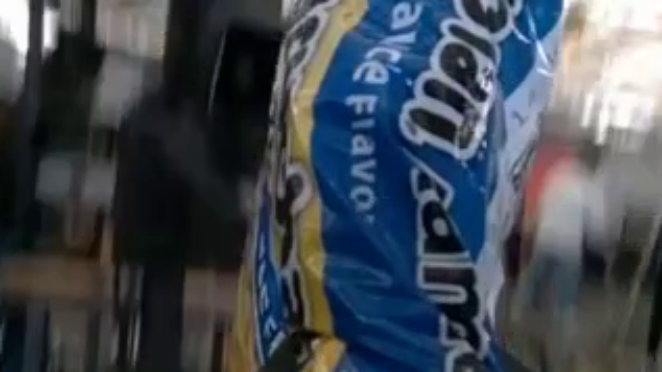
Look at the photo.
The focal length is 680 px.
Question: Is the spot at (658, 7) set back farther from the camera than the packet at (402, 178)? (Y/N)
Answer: Y

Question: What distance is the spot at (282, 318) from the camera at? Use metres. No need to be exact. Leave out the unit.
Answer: 0.08

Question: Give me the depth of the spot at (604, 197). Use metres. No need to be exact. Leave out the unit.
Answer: 4.14

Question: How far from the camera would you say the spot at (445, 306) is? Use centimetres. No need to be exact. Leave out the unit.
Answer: 8

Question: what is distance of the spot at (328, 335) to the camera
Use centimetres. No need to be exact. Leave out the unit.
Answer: 8

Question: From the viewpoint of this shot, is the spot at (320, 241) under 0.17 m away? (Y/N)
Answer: Y

